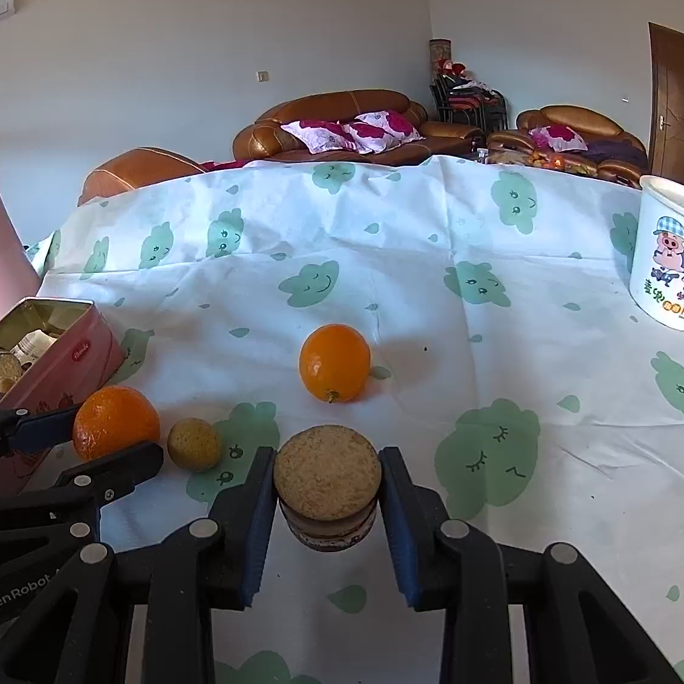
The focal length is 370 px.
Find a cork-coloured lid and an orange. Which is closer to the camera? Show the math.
Cork-coloured lid: at (325, 470), depth ≈ 10.7 cm
Orange: at (335, 356), depth ≈ 17.4 cm
Compare the depths: 10.7 < 17.4
Closer to the camera: cork-coloured lid
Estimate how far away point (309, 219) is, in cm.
33.5
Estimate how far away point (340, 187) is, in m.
0.321
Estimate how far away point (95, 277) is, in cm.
36.8
